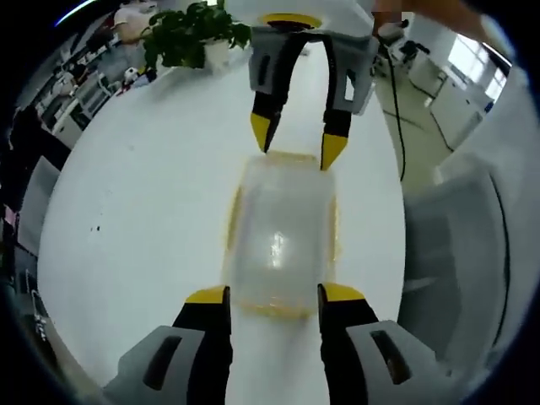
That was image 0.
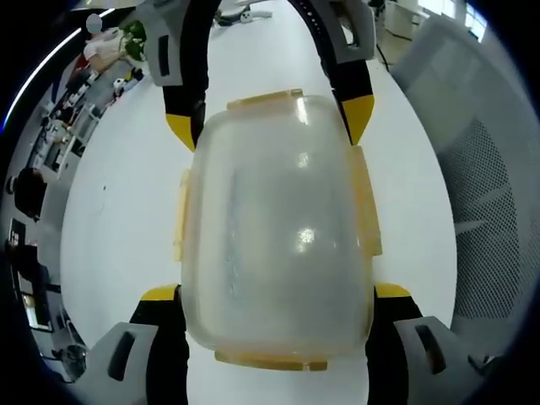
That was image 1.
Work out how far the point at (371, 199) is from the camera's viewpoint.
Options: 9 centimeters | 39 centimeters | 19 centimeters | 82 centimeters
9 centimeters

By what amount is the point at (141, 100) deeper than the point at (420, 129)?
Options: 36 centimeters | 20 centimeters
20 centimeters

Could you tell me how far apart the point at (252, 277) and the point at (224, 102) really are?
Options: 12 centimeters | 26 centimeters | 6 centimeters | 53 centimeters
26 centimeters

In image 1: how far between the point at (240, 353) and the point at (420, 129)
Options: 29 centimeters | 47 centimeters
29 centimeters

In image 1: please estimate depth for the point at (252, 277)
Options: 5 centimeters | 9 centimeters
9 centimeters

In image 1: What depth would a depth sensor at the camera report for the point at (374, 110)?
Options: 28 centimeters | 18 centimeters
18 centimeters

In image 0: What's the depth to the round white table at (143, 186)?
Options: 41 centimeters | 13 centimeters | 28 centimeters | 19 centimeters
28 centimeters

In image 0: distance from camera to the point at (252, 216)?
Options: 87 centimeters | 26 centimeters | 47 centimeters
26 centimeters

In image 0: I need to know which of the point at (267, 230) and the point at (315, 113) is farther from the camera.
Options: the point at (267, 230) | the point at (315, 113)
the point at (315, 113)

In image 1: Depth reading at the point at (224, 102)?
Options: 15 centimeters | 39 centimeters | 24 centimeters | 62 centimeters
24 centimeters

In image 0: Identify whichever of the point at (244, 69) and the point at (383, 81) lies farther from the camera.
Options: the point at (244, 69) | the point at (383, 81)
the point at (383, 81)

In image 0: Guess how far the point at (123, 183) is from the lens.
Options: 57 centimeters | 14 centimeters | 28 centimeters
28 centimeters

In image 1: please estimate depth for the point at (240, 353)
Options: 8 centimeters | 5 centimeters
8 centimeters

